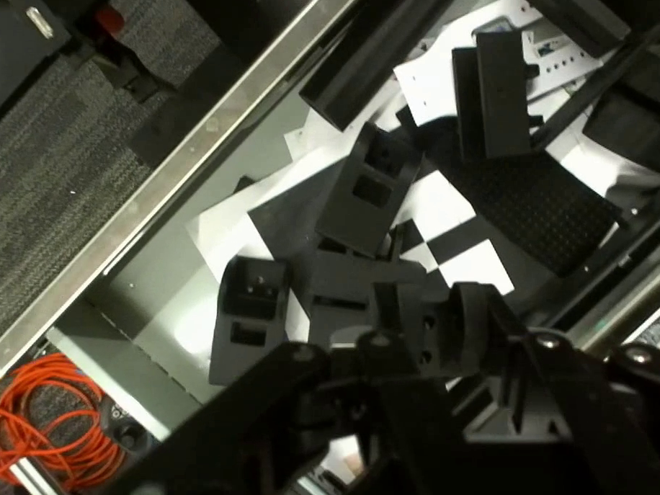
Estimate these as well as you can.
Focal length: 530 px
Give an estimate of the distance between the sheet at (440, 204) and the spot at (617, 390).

279 millimetres

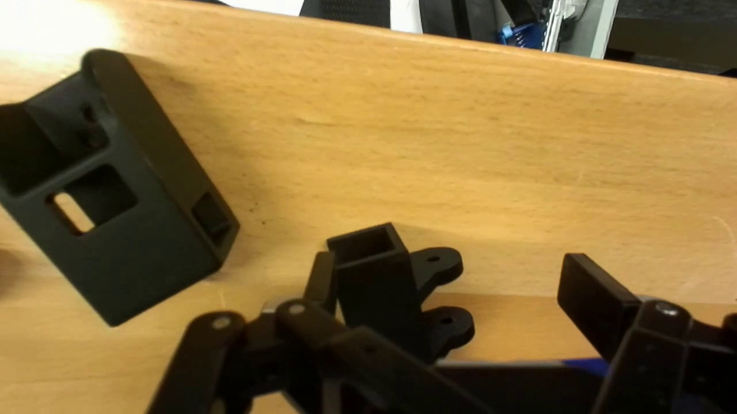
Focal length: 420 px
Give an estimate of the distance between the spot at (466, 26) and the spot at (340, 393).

371 millimetres

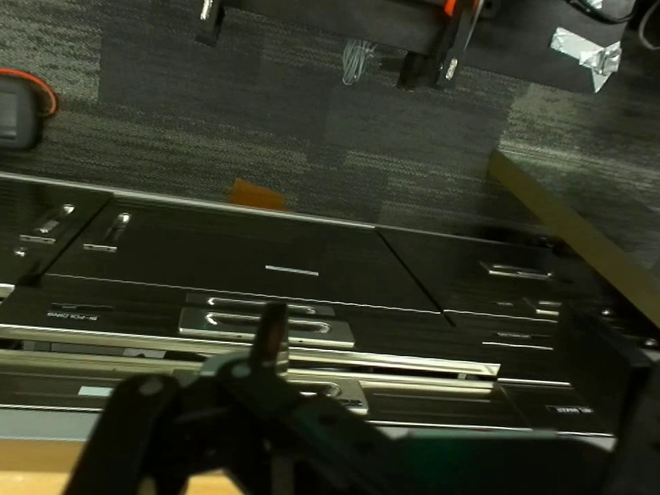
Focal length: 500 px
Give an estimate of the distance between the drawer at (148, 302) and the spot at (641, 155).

1376 millimetres

